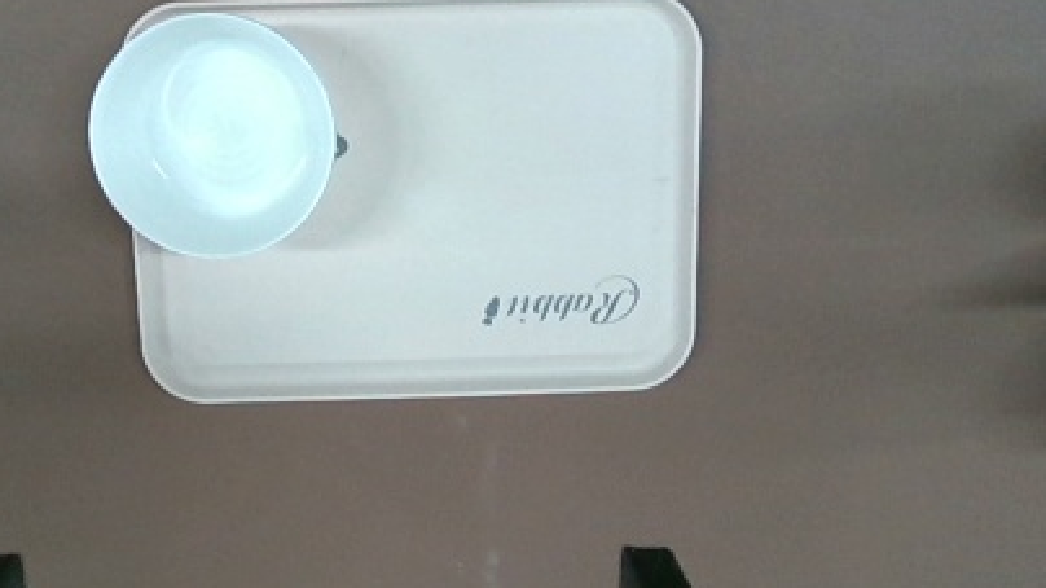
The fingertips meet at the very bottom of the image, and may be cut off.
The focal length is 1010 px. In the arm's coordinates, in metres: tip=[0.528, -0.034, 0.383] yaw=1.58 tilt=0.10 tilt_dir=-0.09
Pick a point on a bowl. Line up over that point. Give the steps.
Bowl: at (216, 135)
Spot straight below the gripper: (379, 169)
Error right in the picture ≈ -0.085 m
Error up in the picture ≈ 0.023 m
Picture right, in the arm's axes = (cos(yaw), sin(yaw)) = (cos(1.58), sin(1.58)) = (-0.009, 1.000)
Picture up, in the arm's axes = (-sin(yaw), cos(yaw)) = (-1.000, -0.009)
Move = error right * picture right + error up * picture up = -0.085 * (-0.009, 1.000) + 0.023 * (-1.000, -0.009) = (-0.022, -0.085) m
Goal = tip + move = (0.528, -0.034) + (-0.022, -0.085) = (0.506, -0.119) m
Length of the move = sqrt((-0.022)^2 + (-0.085)^2) = 0.088 m
Lined up to begin with (within 0.02 m)? 0.088 >= 0.02, so no
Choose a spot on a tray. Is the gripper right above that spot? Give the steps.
Tray: at (591, 154)
Spot straight below the gripper: (379, 169)
Error right in the picture ≈ 0.115 m
Error up in the picture ≈ 0.006 m
Picture right, in the arm's axes = (cos(yaw), sin(yaw)) = (cos(1.58), sin(1.58)) = (-0.009, 1.000)
Picture up, in the arm's axes = (-sin(yaw), cos(yaw)) = (-1.000, -0.009)
Move = error right * picture right + error up * picture up = 0.115 * (-0.009, 1.000) + 0.006 * (-1.000, -0.009) = (-0.007, 0.115) m
Goal = tip + move = (0.528, -0.034) + (-0.007, 0.115) = (0.521, 0.081) m
Length of the move = sqrt((-0.007)^2 + 0.115^2) = 0.115 m
Lined up (within 0.02 m)? 0.115 >= 0.02, so no
